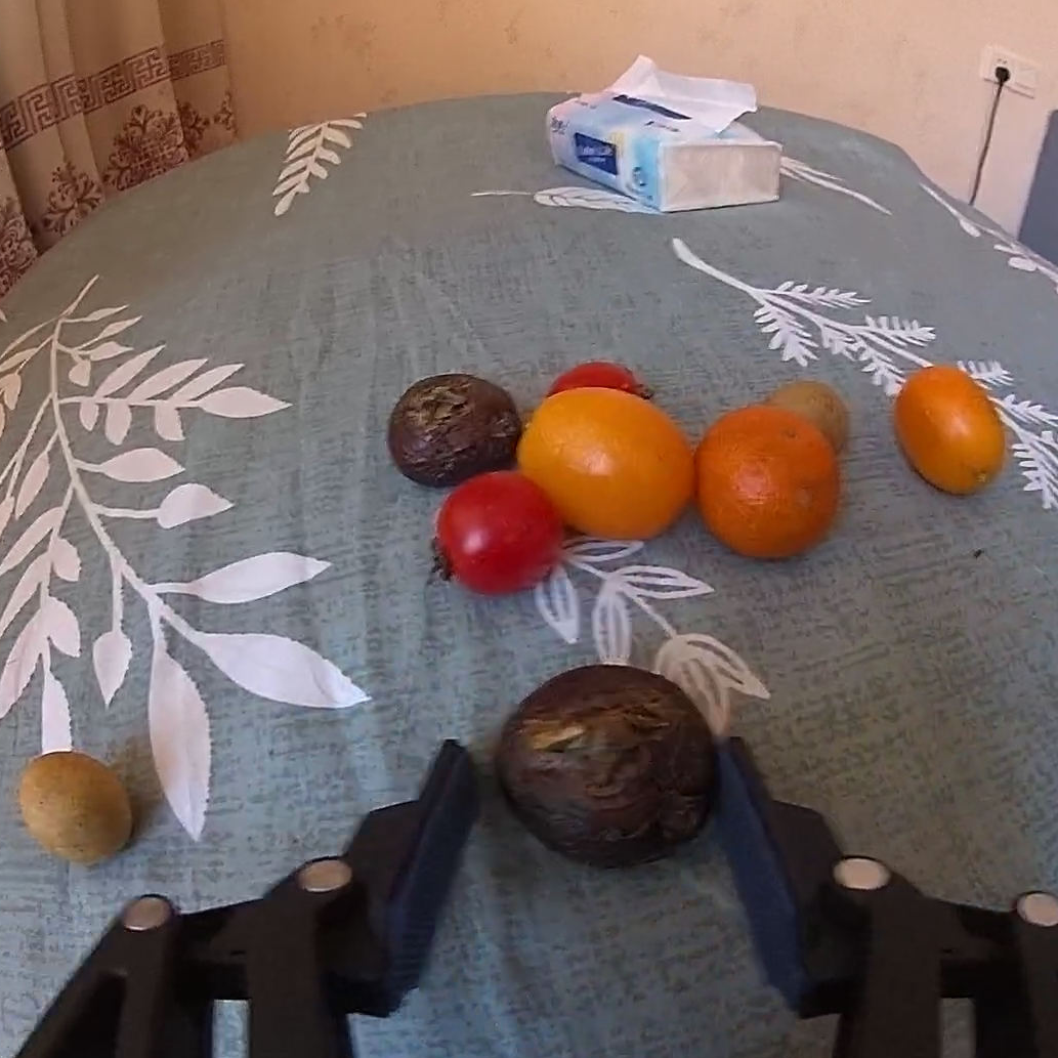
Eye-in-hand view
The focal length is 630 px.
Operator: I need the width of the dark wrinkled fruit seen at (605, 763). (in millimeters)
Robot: About 39 mm.
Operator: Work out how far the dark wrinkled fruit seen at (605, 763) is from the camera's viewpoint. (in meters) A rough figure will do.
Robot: About 0.11 m.
